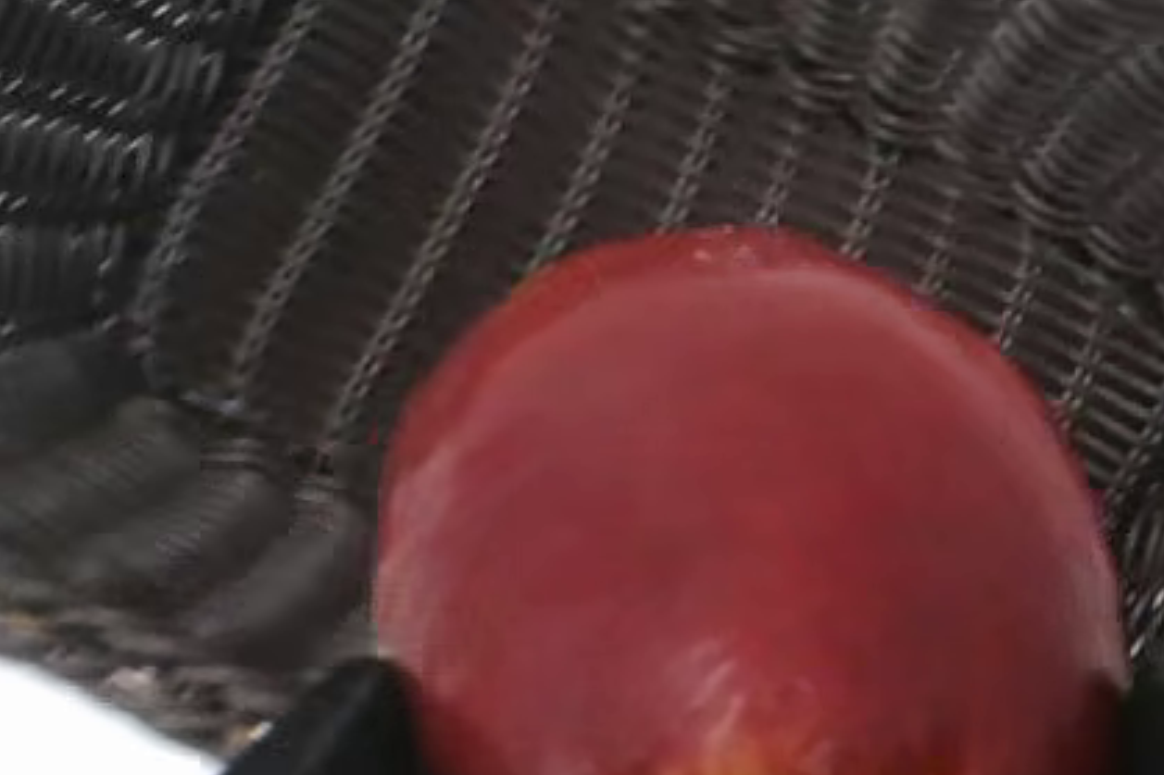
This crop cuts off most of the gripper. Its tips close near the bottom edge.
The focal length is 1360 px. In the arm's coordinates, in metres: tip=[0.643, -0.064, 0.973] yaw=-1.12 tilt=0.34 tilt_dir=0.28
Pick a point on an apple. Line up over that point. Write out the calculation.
Apple: at (751, 618)
Spot straight below the gripper: (770, 769)
Offset right in the picture ≈ -0.003 m
Offset up in the picture ≈ 0.018 m
Picture right, in the arm's axes = (cos(yaw), sin(yaw)) = (cos(-1.12), sin(-1.12)) = (0.436, -0.900)
Picture up, in the arm's axes = (-sin(yaw), cos(yaw)) = (0.900, 0.436)
Move = offset right × picture right + offset up × picture up = -0.003 × (0.436, -0.900) + 0.018 × (0.900, 0.436) = (0.015, 0.011) m
New position = tip + move = (0.643, -0.064) + (0.015, 0.011) = (0.658, -0.053) m
Length of the move = √(0.015² + 0.011²) = 0.019 m
Lined up already (within 0.02 m)? 0.019 < 0.02, so yes
